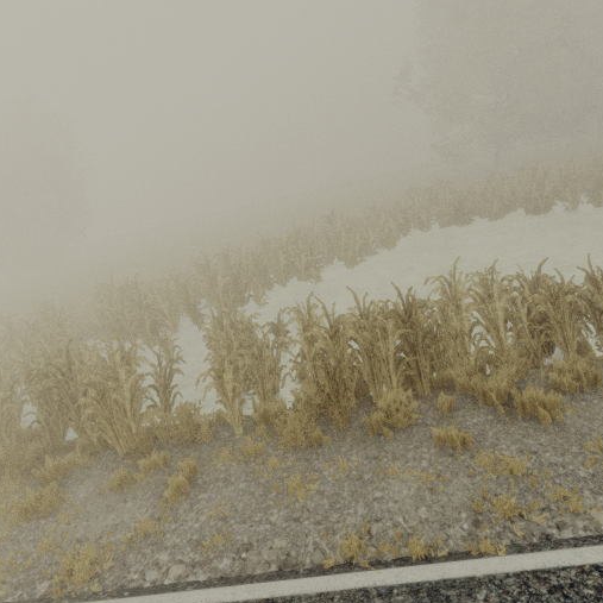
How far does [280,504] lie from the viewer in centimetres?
517

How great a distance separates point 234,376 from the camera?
8288 mm

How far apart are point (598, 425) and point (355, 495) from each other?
3394 millimetres

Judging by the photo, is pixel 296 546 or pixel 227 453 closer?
pixel 296 546

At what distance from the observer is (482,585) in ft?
12.2

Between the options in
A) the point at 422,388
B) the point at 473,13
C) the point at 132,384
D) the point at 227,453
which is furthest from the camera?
the point at 473,13

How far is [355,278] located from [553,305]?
918 centimetres

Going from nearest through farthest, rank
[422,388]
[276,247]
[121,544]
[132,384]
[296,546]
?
1. [296,546]
2. [121,544]
3. [422,388]
4. [132,384]
5. [276,247]

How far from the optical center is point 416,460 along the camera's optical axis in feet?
17.8

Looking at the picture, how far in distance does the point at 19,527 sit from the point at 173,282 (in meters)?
9.85

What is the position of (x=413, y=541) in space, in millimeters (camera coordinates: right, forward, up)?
(1148, 4186, -2501)

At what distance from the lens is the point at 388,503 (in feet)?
16.0

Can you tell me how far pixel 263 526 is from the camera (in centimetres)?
491

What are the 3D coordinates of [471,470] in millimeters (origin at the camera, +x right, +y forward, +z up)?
(2134, 5086, -2129)

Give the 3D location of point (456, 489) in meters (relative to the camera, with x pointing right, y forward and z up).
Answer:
(1.87, 4.90, -2.29)

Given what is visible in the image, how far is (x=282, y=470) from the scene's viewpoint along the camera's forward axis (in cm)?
574

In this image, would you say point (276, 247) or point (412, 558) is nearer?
point (412, 558)

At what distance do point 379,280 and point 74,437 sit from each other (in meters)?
11.4

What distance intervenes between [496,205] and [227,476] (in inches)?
697

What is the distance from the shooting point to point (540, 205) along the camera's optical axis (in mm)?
17228

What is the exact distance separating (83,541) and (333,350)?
4549 mm

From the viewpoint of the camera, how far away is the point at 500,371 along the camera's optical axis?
6.48 meters

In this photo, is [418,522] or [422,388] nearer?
[418,522]
